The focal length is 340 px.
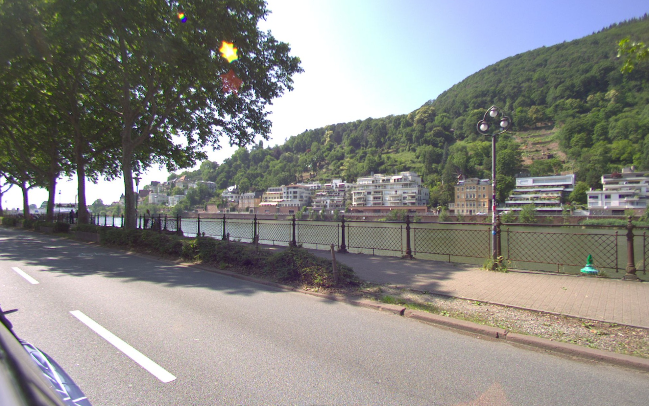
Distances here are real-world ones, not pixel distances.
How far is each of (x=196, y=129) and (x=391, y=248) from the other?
66.7 feet

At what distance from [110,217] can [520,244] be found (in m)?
35.6

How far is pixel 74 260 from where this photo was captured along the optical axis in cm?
1089

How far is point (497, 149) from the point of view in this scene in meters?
8.21

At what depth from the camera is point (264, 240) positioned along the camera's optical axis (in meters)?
14.6

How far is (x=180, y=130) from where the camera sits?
27.0 metres

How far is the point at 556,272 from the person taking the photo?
7.82 meters

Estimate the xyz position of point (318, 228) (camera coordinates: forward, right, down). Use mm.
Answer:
(12738, -50, 993)

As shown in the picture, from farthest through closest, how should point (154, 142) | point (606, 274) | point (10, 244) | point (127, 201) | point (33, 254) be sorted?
point (154, 142) → point (127, 201) → point (10, 244) → point (33, 254) → point (606, 274)

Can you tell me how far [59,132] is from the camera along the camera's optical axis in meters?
35.7

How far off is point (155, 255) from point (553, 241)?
12.0 meters

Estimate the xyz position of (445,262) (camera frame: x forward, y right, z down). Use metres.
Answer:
(9.37, 3.49, 1.64)

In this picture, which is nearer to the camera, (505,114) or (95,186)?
(505,114)

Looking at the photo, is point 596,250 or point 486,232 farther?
point 486,232

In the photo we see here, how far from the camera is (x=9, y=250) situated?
13.4 meters

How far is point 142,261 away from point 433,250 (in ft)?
30.0

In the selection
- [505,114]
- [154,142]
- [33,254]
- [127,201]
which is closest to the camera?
[505,114]

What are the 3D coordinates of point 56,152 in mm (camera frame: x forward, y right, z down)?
(35207, -27439, -5047)

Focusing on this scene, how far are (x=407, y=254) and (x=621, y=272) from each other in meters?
4.78

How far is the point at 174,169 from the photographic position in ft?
109

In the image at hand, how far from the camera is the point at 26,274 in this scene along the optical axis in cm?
798

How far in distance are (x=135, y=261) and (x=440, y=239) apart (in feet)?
31.8

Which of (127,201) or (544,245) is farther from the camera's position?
(127,201)
